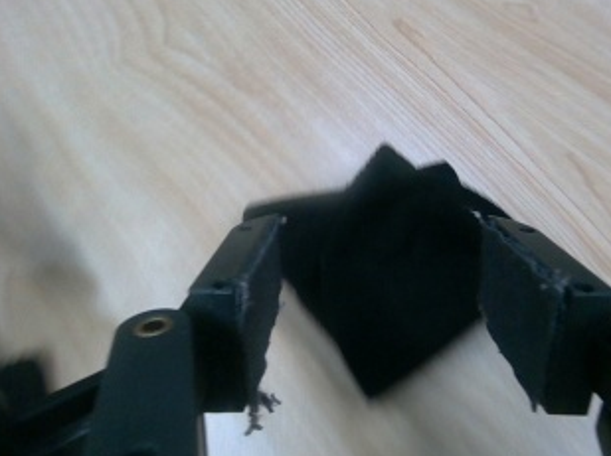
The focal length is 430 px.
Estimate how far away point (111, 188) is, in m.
0.20
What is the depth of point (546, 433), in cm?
14.5
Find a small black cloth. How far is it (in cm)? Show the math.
Position in the image: (380, 239)
Opposite edges: (307, 306), (473, 192)
Span in pixels = sqrt((473 - 307)^2 + (306 - 192)^2) = 201 px
Actual span ≈ 7.2 cm
Distance from the camera = focal length * actual span / span in pixels = 430 * 7.2 / 201 = 15.4 cm
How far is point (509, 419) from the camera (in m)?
0.15
